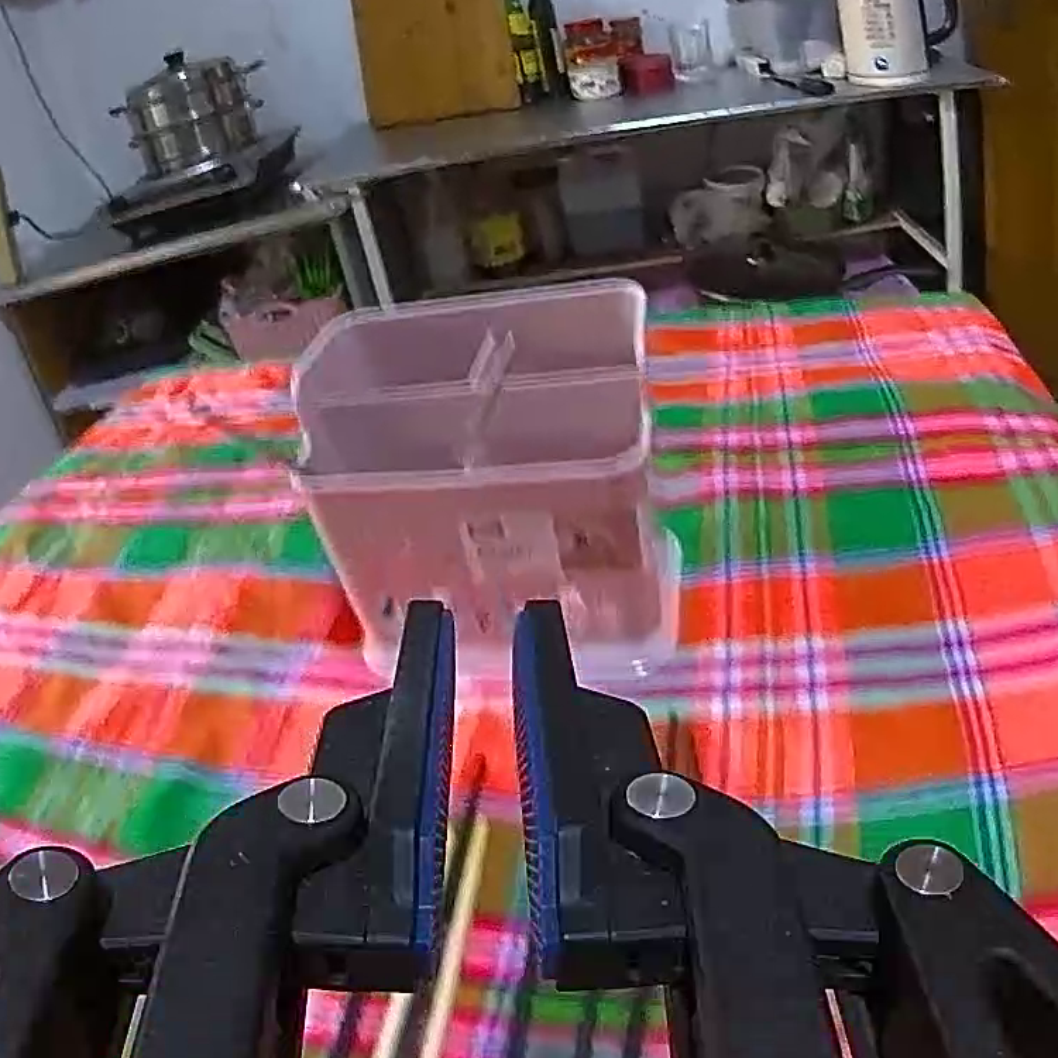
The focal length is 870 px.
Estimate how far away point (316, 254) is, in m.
1.496
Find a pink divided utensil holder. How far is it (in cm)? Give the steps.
Pixel: (477, 440)
Opposite edges: (459, 299), (506, 673)
Size in pixels = √((506 - 459)² + (673 - 299)²) = 377 px
Real size ≈ 17.2 cm
Distance from the camera = focal length × real size / size in pixels = 870 × 17.2 / 377 = 39.7 cm
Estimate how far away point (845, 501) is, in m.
0.412
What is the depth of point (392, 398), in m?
0.375
